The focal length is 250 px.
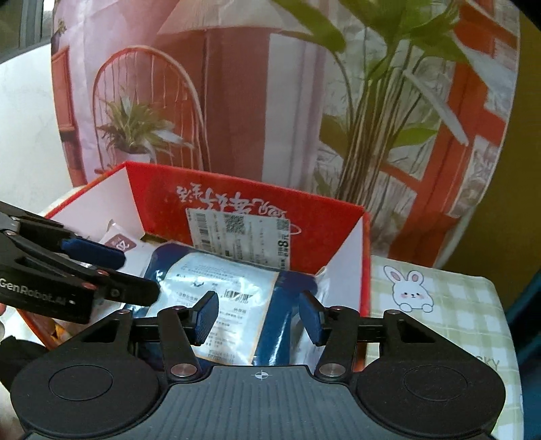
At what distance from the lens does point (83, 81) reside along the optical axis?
47.7 cm

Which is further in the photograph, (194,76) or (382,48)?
(194,76)

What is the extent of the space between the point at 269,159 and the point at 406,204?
0.832ft

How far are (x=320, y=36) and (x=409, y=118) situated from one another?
0.179 meters

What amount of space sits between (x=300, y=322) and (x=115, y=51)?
0.631 meters

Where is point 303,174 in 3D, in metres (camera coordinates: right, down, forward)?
(0.080, -0.110, 0.441)

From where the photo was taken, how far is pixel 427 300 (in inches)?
11.50

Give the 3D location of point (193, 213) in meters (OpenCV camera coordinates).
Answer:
(-0.079, -0.027, 0.295)

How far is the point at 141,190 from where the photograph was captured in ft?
1.005

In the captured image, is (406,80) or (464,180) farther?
(464,180)

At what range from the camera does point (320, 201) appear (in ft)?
0.773

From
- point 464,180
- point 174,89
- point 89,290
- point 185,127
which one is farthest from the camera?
point 185,127

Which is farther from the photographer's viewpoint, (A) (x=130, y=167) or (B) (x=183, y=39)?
(B) (x=183, y=39)

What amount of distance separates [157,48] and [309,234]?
43.7 cm

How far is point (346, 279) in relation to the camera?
0.187m

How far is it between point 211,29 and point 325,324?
1.433 feet

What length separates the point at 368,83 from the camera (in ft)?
0.969

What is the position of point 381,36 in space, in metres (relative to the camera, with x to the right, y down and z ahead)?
(0.172, -0.280, 0.238)

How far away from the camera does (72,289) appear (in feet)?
0.288

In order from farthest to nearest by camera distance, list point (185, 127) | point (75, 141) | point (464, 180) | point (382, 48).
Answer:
point (75, 141) > point (185, 127) > point (464, 180) > point (382, 48)

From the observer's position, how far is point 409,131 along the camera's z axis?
310 millimetres

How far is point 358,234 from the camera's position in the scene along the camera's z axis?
0.700 ft

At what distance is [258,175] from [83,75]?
0.589m
